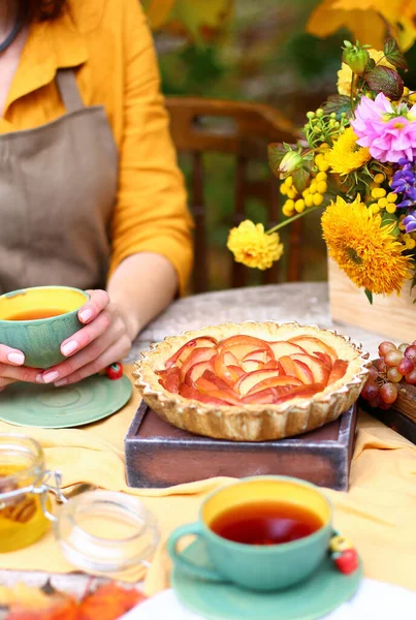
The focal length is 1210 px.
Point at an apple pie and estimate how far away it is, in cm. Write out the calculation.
Position in the image: (252, 380)
Edge pixels: (136, 384), (365, 376)
Apparent size = sqrt((365 - 136)**2 + (384 - 376)**2) = 229 px
Physical size ~ 22.5 cm
Distance = focal length * physical size / apparent size = 1210 * 22.5 / 229 = 118.9 cm
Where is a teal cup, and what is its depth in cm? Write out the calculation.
Position in the image: (260, 556)
Edge pixels: (171, 556), (330, 521)
Apparent size = sqrt((330 - 171)**2 + (556 - 521)**2) = 163 px
Physical size ~ 13.0 cm
Distance = focal length * physical size / apparent size = 1210 * 13.0 / 163 = 96.5 cm
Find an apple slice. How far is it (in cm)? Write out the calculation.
Position in the image: (245, 346)
Edge pixels: (219, 344), (272, 350)
Apparent size = sqrt((272 - 219)**2 + (350 - 344)**2) = 53 px
Physical size ~ 5.5 cm
Distance = focal length * physical size / apparent size = 1210 * 5.5 / 53 = 125.6 cm
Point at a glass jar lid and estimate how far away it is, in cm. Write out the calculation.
Position in the image: (106, 532)
Edge pixels: (55, 522), (157, 543)
Apparent size = sqrt((157 - 55)**2 + (543 - 522)**2) = 104 px
Physical size ~ 9.1 cm
Distance = focal length * physical size / apparent size = 1210 * 9.1 / 104 = 105.9 cm
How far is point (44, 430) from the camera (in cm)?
125.7
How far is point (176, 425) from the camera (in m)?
1.158
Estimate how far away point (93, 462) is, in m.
1.202
